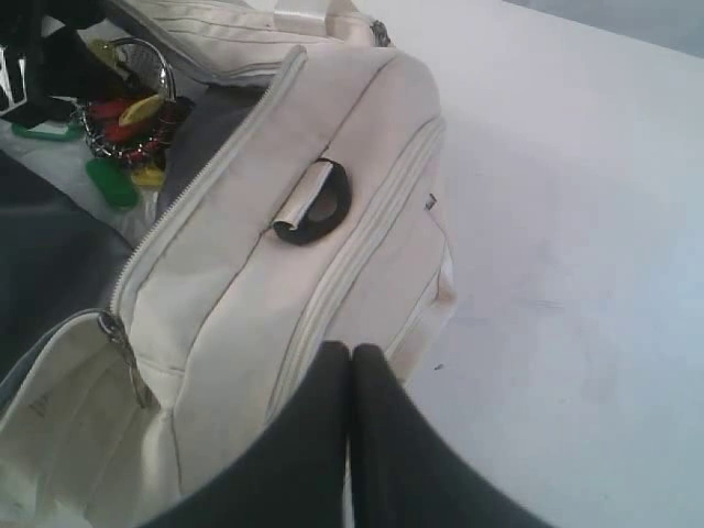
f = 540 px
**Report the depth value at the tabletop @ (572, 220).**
About 0.493 m

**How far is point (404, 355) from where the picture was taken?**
About 0.391 m

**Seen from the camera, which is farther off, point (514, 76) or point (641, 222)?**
Point (514, 76)

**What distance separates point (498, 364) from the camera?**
About 0.427 m

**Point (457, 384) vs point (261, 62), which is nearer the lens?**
Point (261, 62)

